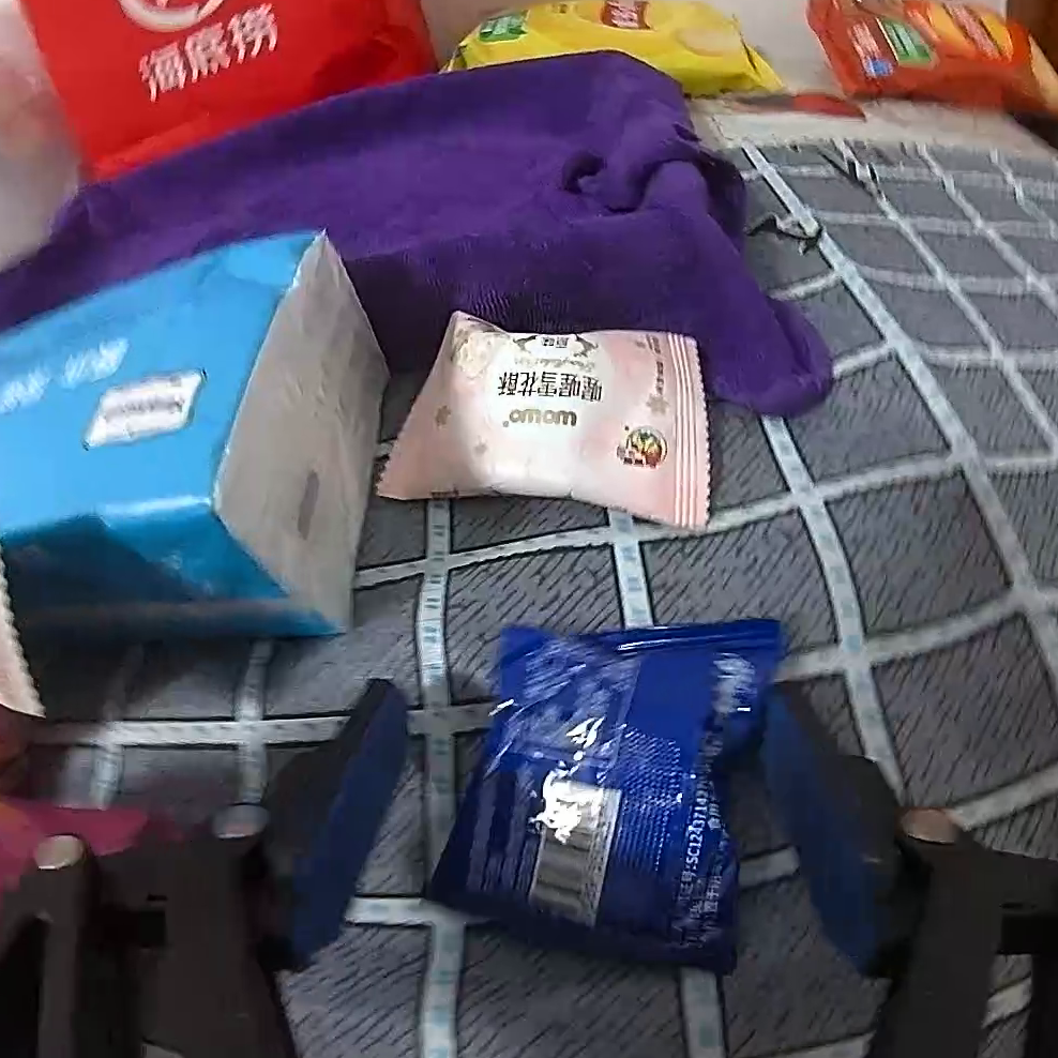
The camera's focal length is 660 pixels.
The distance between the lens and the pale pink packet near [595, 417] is 0.149 metres.
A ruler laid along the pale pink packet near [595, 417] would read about 0.074 metres.
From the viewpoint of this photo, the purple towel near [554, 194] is 0.227 metres away.
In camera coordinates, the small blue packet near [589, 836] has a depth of 0.096 metres.
